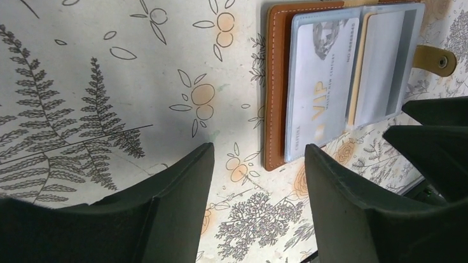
(1) What's the depth of the card holder at (435, 60) in this frame (cm)? A rough figure will do.
Solution: The card holder at (435, 60) appears at a camera distance of 22 centimetres.
(2) Gripper needs to go left or right to reach the card holder at (435, 60)?
Solution: Relative to the end effector, the card holder at (435, 60) falls on the right.
